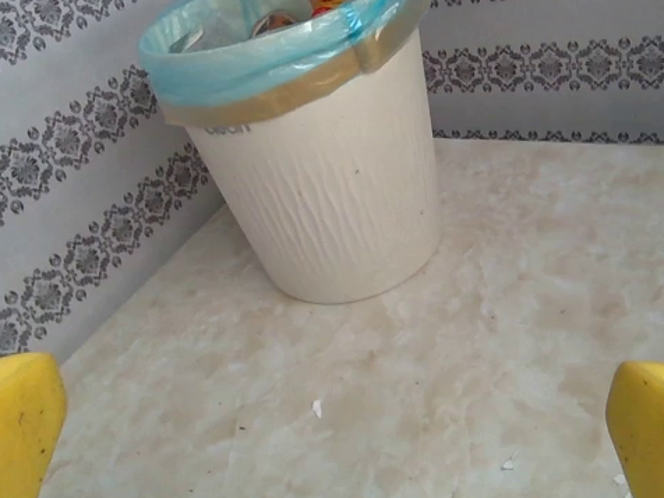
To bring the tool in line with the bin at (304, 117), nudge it left.
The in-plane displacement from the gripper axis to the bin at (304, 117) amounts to 2.5 cm left and 7.6 cm down.
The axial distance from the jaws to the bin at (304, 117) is 35.9 cm.
